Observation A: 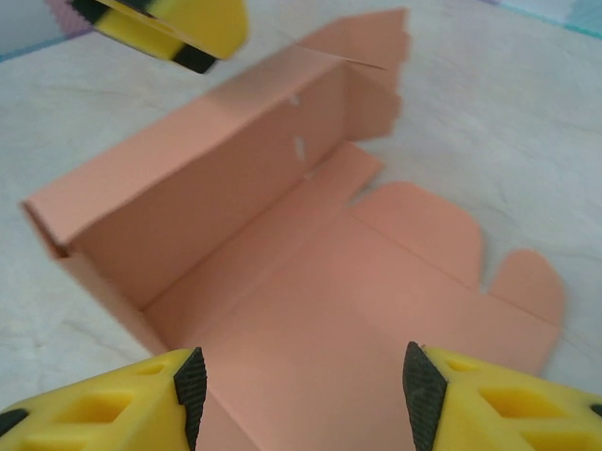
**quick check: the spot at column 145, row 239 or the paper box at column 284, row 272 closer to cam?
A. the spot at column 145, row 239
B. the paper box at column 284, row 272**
A. the spot at column 145, row 239

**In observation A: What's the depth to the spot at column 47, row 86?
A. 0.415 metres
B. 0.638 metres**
A. 0.415 metres

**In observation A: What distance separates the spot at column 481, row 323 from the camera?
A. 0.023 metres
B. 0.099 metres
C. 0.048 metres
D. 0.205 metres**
D. 0.205 metres

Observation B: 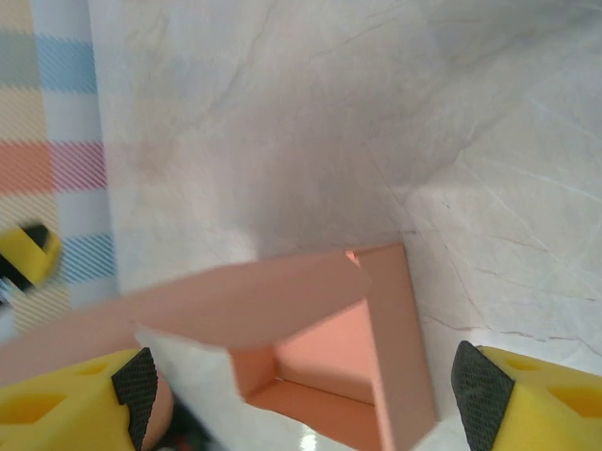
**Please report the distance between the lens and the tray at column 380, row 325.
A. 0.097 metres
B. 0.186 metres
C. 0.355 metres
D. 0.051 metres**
B. 0.186 metres

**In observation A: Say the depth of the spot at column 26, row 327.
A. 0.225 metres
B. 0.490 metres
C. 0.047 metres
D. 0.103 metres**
A. 0.225 metres

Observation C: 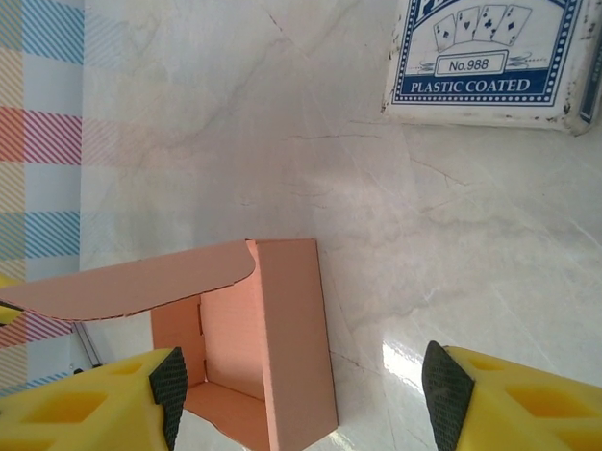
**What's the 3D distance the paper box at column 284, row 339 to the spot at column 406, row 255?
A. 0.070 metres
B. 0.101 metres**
A. 0.070 metres

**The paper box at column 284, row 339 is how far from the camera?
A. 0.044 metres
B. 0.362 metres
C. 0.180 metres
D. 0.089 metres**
C. 0.180 metres

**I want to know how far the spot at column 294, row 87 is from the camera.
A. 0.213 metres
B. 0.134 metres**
A. 0.213 metres

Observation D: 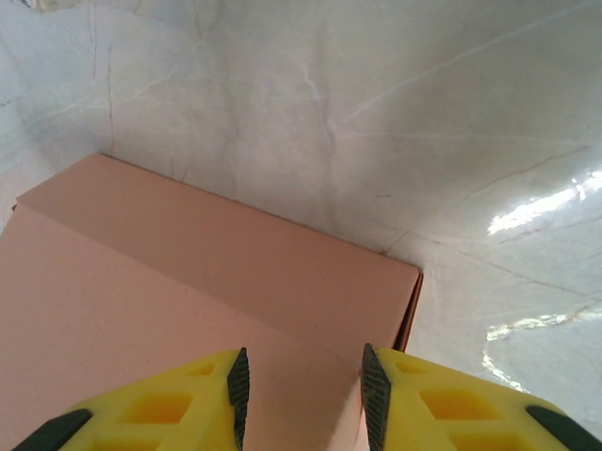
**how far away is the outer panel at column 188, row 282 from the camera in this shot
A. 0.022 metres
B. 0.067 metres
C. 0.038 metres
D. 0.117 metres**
D. 0.117 metres

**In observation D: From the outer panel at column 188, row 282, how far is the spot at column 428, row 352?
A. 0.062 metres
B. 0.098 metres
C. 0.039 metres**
B. 0.098 metres

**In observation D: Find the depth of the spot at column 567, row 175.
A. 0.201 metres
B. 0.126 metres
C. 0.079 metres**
C. 0.079 metres

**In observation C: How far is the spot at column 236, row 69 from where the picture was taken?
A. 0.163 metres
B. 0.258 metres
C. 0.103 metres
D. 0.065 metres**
B. 0.258 metres

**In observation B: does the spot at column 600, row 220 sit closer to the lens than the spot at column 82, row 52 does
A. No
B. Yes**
B. Yes

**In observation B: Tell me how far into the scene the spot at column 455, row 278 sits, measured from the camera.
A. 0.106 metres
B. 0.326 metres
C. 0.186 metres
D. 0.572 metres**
C. 0.186 metres

